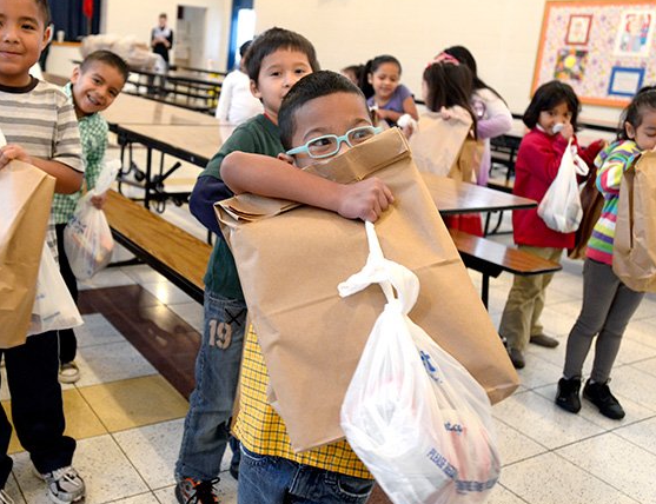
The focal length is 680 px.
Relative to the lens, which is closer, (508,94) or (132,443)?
(132,443)

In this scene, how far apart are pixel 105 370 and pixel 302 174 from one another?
199 cm

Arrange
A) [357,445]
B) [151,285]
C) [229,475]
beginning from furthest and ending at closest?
[151,285] > [229,475] > [357,445]

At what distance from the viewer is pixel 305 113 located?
1037mm

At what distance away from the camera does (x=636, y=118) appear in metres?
2.38

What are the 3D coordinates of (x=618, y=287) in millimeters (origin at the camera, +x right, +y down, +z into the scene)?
(1122, 139, 2608)

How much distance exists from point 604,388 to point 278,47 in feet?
6.80

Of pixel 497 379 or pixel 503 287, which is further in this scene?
pixel 503 287

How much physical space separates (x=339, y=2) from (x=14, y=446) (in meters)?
11.5

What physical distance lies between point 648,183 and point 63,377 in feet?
7.00

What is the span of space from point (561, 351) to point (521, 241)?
2.09 ft

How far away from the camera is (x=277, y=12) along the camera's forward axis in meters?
14.0

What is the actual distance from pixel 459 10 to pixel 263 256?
9.90 meters

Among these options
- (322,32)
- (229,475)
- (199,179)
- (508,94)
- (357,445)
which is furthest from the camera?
(322,32)

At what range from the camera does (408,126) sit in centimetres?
302

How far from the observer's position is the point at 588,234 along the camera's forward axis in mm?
2935

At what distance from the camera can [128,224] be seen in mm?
3323

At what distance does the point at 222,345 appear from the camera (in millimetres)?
1630

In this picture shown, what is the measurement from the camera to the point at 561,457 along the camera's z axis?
238 centimetres

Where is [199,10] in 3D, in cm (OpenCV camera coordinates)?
(-299, -564, 1585)

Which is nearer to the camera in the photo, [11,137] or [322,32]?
[11,137]

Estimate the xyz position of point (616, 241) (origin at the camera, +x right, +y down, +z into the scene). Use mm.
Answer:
(961, -33, 2252)

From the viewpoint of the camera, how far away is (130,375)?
2643 mm
